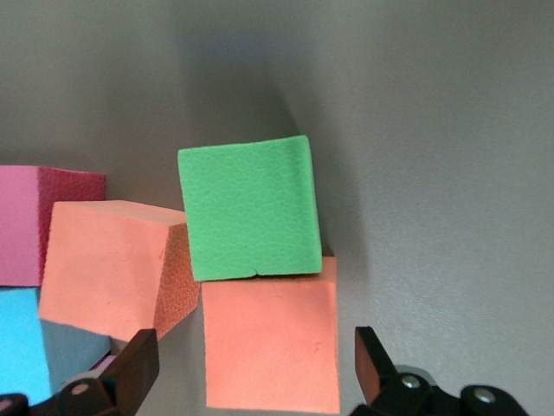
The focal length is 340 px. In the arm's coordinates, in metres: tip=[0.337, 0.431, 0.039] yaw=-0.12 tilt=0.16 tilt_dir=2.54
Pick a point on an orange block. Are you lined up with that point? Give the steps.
Orange block: at (118, 273)
Spot straight below the gripper: (256, 331)
Gap right in the picture ≈ -0.060 m
Gap up in the picture ≈ 0.032 m
Picture right, in the arm's axes = (cos(yaw), sin(yaw)) = (cos(-0.12), sin(-0.12)) = (0.993, -0.120)
Picture up, in the arm's axes = (-sin(yaw), cos(yaw)) = (0.120, 0.993)
Move = gap right × picture right + gap up × picture up = -0.060 × (0.993, -0.120) + 0.032 × (0.120, 0.993) = (-0.056, 0.039) m
Target = tip + move = (0.337, 0.431) + (-0.056, 0.039) = (0.281, 0.470) m
Length of the move = √((-0.056)² + 0.039²) = 0.068 m
Lined up (within 0.02 m)? 0.068 ≥ 0.02, so no
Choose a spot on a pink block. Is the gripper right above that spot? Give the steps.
Pink block: at (270, 328)
Spot straight below the gripper: (256, 331)
Gap right in the picture ≈ 0.009 m
Gap up in the picture ≈ 0.008 m
Picture right, in the arm's axes = (cos(yaw), sin(yaw)) = (cos(-0.12), sin(-0.12)) = (0.993, -0.120)
Picture up, in the arm's axes = (-sin(yaw), cos(yaw)) = (0.120, 0.993)
Move = gap right × picture right + gap up × picture up = 0.009 × (0.993, -0.120) + 0.008 × (0.120, 0.993) = (0.010, 0.007) m
Target = tip + move = (0.337, 0.431) + (0.010, 0.007) = (0.347, 0.438) m
Length of the move = √(0.010² + 0.007²) = 0.012 m
Lined up (within 0.02 m)? 0.012 < 0.02, so yes
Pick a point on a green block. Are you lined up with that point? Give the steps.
Green block: at (248, 194)
Spot straight below the gripper: (256, 331)
Gap right in the picture ≈ 0.002 m
Gap up in the picture ≈ 0.067 m
Picture right, in the arm's axes = (cos(yaw), sin(yaw)) = (cos(-0.12), sin(-0.12)) = (0.993, -0.120)
Picture up, in the arm's axes = (-sin(yaw), cos(yaw)) = (0.120, 0.993)
Move = gap right × picture right + gap up × picture up = 0.002 × (0.993, -0.120) + 0.067 × (0.120, 0.993) = (0.010, 0.066) m
Target = tip + move = (0.337, 0.431) + (0.010, 0.066) = (0.347, 0.497) m
Length of the move = √(0.010² + 0.066²) = 0.067 m
Lined up (within 0.02 m)? 0.067 ≥ 0.02, so no
